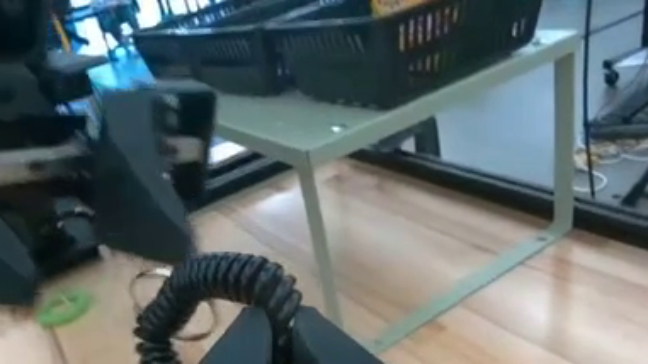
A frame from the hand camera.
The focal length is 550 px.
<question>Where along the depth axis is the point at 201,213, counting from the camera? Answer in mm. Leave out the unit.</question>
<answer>616</answer>
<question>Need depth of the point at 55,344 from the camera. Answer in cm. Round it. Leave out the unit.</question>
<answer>43</answer>
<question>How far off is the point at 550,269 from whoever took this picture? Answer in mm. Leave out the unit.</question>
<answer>428</answer>
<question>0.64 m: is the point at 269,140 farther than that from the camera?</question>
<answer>no</answer>
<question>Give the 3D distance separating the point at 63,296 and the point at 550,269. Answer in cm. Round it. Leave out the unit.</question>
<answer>42</answer>
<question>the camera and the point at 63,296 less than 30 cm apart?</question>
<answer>no</answer>
